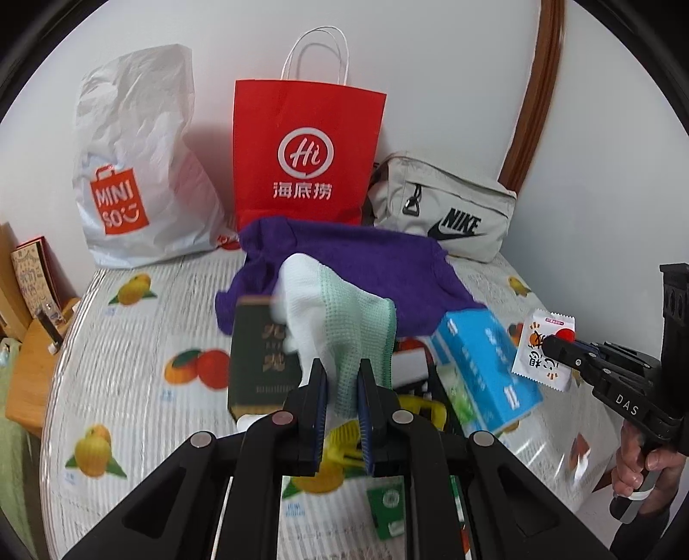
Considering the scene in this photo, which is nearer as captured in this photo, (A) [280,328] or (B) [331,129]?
(A) [280,328]

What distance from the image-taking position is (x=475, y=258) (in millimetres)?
527

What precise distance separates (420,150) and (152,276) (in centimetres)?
60.1

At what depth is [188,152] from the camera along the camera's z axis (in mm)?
282

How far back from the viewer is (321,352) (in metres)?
0.118

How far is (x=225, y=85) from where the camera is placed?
12.60 inches

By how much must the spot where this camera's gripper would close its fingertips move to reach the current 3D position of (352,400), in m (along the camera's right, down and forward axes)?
(0.006, 0.013, -0.014)

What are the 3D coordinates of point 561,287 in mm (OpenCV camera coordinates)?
(600, -32, 529)

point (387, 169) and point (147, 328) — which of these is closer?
point (147, 328)

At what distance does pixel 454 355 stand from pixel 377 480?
0.562 ft

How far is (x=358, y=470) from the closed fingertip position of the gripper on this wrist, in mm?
153

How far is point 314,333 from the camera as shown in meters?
0.120

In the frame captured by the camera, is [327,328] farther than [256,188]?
No

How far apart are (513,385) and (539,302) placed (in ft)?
1.209

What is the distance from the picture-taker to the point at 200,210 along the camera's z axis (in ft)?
1.118

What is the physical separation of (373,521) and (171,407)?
227 millimetres

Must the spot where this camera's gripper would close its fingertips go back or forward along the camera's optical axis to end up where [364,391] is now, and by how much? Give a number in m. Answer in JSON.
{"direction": "back", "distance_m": 0.040}

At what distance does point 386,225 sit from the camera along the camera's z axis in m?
0.499

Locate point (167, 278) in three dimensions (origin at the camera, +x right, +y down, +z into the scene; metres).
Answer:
(-0.259, -0.031, 0.338)

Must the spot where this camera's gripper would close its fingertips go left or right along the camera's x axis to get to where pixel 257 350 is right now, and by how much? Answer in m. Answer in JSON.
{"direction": "left", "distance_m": 0.071}

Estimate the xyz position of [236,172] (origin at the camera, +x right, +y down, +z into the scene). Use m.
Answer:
(-0.163, -0.200, 0.359)

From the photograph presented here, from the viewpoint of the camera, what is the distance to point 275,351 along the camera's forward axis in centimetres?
22.3

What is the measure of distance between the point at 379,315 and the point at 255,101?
1.158 ft

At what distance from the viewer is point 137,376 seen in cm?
22.7

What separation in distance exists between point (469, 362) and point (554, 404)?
0.692ft

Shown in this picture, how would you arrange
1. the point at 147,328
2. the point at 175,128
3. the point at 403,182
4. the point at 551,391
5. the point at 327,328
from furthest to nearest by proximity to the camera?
the point at 403,182 → the point at 551,391 → the point at 147,328 → the point at 175,128 → the point at 327,328

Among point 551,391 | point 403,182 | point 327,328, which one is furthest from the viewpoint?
point 403,182
